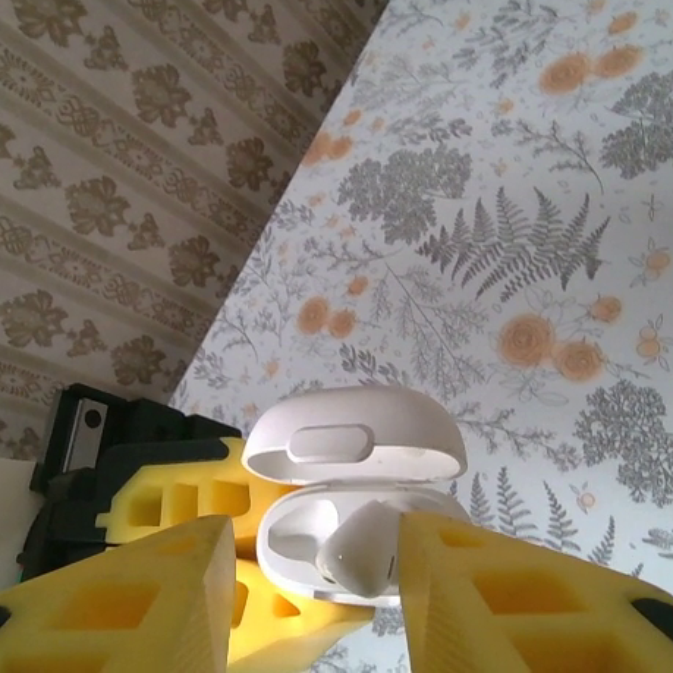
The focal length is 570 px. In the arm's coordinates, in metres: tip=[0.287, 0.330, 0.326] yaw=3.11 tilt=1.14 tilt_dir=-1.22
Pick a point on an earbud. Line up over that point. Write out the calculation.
Earbud: pixel (365, 547)
Where the gripper would land: (338, 544)
Gap right in the image ≈ 0.004 m
Gap up in the image ≈ -0.001 m
Image right, in the arm's axes = (cos(yaw), sin(yaw)) = (cos(3.11), sin(3.11)) = (-1.000, 0.032)
Image up, in the arm's axes = (-sin(yaw), cos(yaw)) = (-0.032, -1.000)
Move = gap right * image right + gap up * image up = 0.004 * (-1.000, 0.032) + (-0.001) * (-0.032, -1.000) = (-0.004, 0.001) m
Goal = tip + move = (0.287, 0.330) + (-0.004, 0.001) = (0.283, 0.331) m
Length of the move = sqrt((-0.004)^2 + 0.001^2) = 0.004 m
Lined up already (within 0.02 m)? 0.004 < 0.02, so yes
